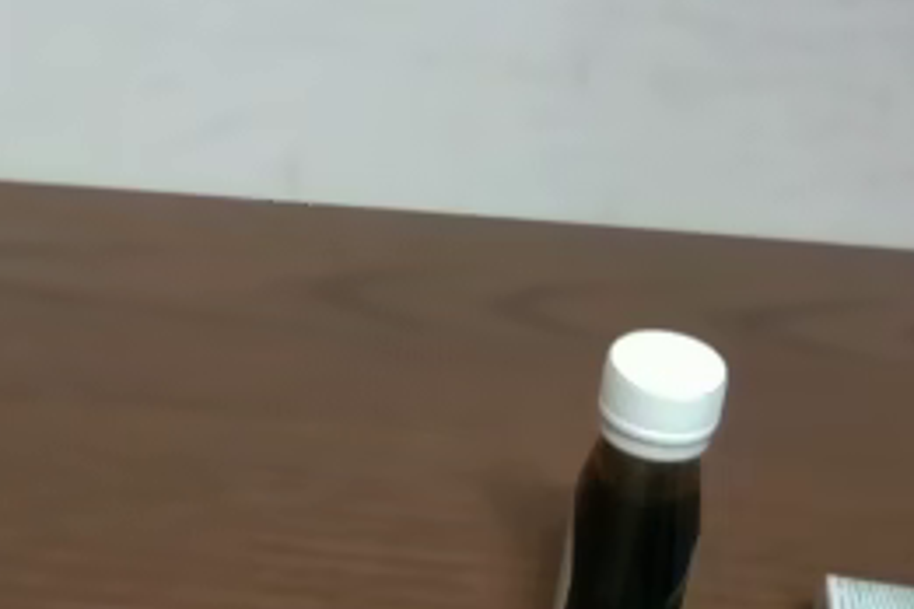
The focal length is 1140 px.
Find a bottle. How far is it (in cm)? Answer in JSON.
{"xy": [635, 516], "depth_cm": 28.1}
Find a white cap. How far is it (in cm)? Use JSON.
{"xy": [667, 369], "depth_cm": 27.1}
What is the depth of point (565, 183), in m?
0.605
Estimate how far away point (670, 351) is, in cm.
27.7
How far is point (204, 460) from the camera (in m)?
0.410
